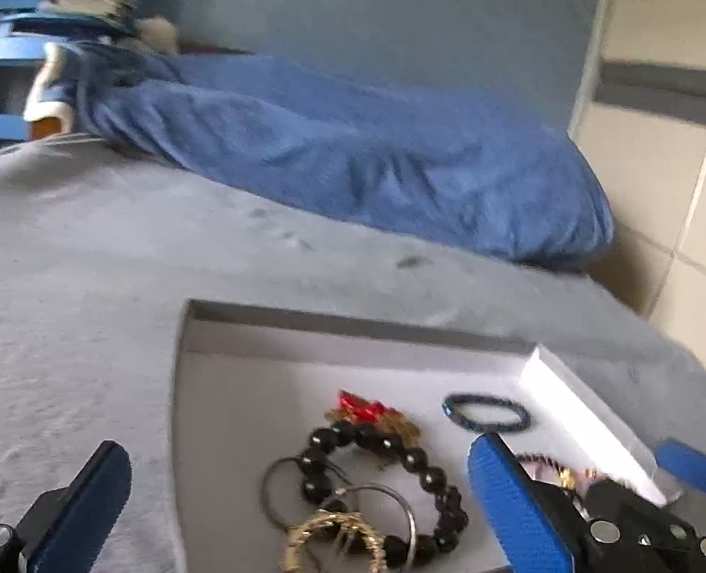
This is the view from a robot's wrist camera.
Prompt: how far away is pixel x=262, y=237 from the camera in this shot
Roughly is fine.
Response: 53 cm

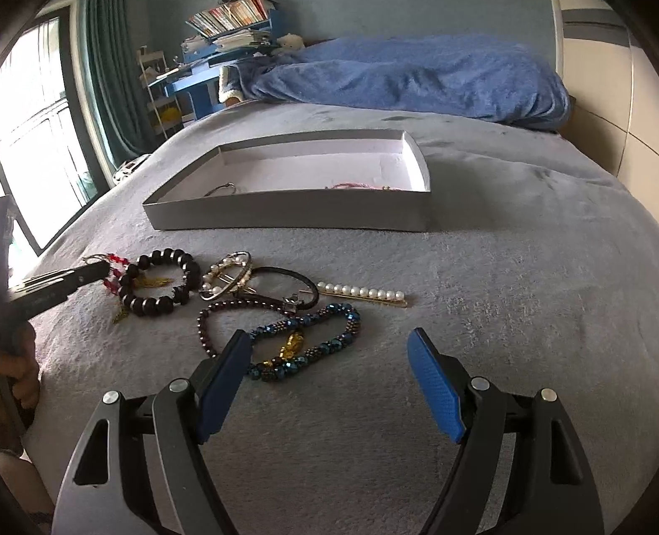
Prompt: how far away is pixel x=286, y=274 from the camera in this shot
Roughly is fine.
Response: 18 cm

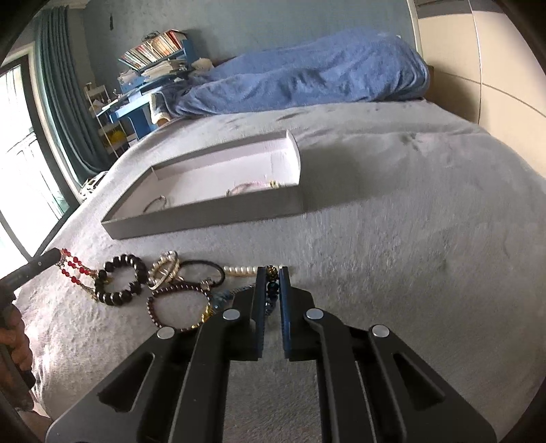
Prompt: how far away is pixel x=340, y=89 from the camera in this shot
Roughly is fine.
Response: 72 cm

